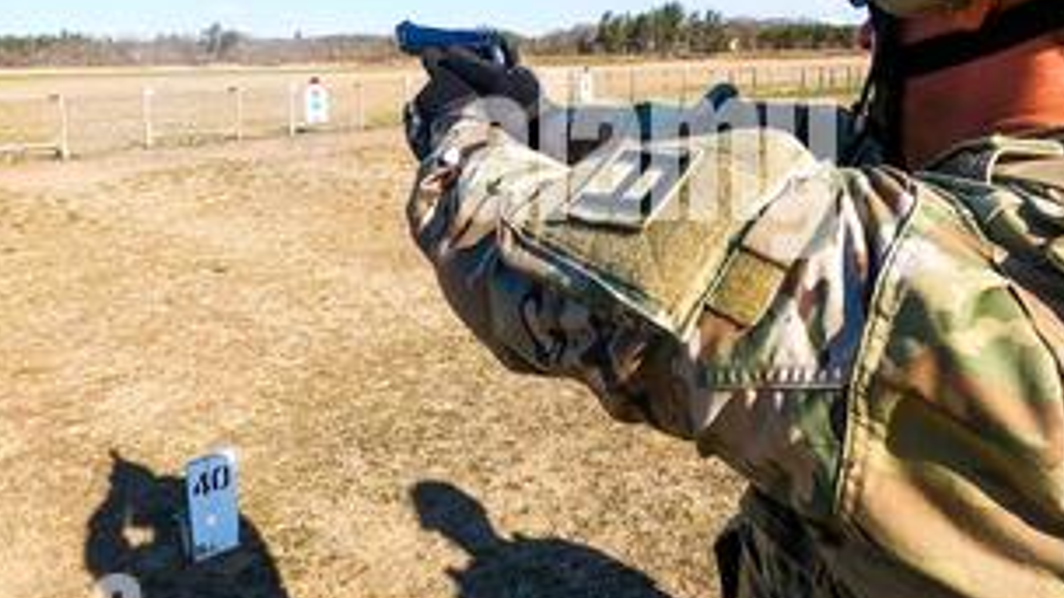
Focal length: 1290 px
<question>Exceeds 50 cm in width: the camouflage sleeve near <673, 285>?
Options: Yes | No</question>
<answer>No</answer>
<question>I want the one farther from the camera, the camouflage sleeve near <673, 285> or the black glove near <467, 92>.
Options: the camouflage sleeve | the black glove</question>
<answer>the black glove</answer>
